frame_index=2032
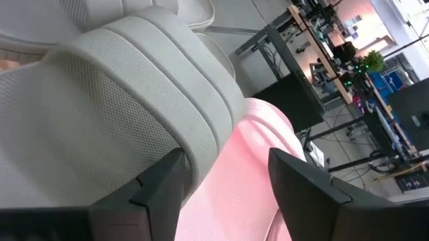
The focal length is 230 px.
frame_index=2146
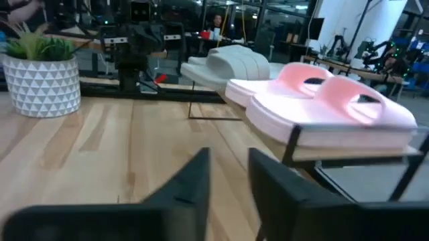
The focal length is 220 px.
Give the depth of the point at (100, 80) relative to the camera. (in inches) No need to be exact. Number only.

28

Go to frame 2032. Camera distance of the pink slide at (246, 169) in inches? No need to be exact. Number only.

8

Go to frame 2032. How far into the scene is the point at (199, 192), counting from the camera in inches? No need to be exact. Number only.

6

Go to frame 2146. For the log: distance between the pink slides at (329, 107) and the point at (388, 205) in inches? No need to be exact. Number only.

12

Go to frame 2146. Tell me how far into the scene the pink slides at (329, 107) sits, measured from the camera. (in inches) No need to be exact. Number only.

12

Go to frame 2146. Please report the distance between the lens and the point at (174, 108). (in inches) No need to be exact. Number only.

26

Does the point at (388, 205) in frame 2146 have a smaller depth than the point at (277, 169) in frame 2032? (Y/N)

Y

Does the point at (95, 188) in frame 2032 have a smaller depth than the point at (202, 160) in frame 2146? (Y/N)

N

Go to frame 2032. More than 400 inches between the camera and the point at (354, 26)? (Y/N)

N

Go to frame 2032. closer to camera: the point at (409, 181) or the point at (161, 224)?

point at (161, 224)

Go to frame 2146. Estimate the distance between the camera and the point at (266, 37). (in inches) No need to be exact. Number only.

165

